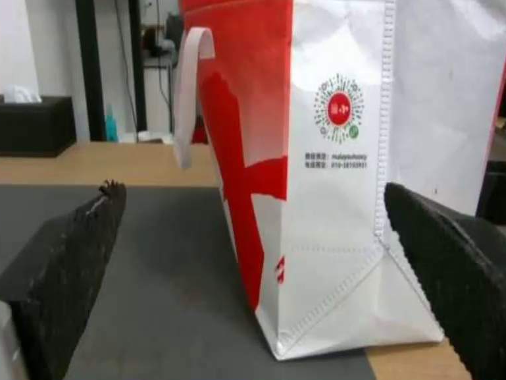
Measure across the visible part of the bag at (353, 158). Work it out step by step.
Real span ≈ 30.7 cm
Opposite edges: (177, 158), (485, 158)
Apparent span = 485 − 177 = 308 px
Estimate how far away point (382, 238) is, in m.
0.309
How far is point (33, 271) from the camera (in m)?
0.078
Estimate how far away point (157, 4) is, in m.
2.322
